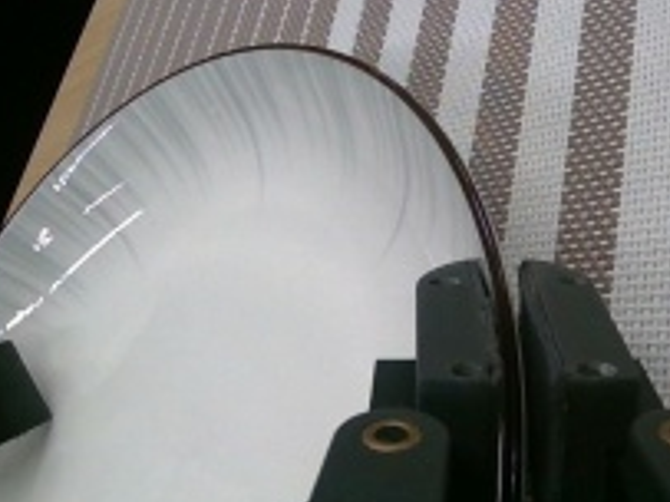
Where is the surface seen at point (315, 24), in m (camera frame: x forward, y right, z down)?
(0.211, -0.005, -0.065)

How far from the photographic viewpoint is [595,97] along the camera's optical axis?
0.424 ft

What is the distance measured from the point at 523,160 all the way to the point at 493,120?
1.4 centimetres

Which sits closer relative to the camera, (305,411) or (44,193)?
(305,411)

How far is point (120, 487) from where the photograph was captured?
172 mm

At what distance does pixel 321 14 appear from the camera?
0.210 meters

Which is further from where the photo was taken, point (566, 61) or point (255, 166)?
point (255, 166)

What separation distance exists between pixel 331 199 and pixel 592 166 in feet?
0.174

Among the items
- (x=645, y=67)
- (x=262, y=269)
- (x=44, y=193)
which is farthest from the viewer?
(x=44, y=193)

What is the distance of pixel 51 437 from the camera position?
195 millimetres

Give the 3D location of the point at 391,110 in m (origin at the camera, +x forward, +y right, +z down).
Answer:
(0.109, 0.009, -0.021)

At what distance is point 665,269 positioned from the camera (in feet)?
0.349

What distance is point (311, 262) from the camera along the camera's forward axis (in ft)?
0.499

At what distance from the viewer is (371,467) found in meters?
0.062

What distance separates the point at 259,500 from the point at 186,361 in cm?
5.0

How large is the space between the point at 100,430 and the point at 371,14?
0.126 metres

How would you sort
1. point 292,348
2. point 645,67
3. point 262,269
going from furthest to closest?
point 262,269
point 292,348
point 645,67

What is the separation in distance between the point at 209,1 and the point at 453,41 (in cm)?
13.3

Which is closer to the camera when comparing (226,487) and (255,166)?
(226,487)

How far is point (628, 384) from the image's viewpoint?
0.064 metres

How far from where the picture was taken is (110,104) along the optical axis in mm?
296

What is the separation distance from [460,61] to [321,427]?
8.7 centimetres

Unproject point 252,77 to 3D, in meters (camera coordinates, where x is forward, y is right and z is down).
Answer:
(0.155, -0.016, -0.036)
